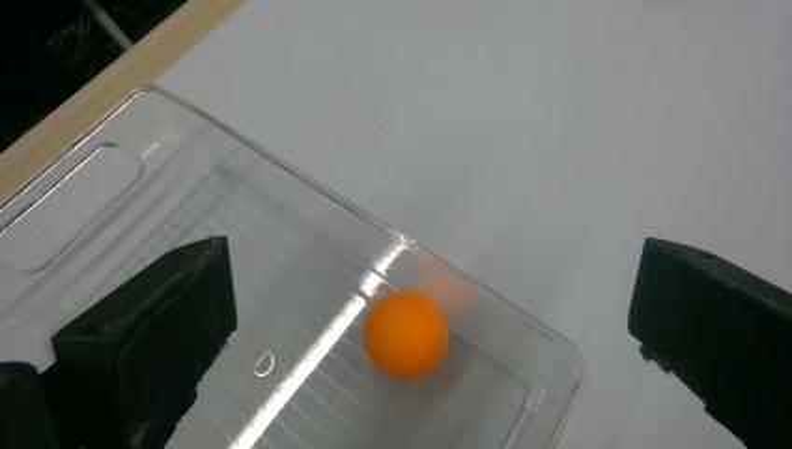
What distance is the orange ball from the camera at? 182 millimetres
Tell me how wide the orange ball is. 39 millimetres
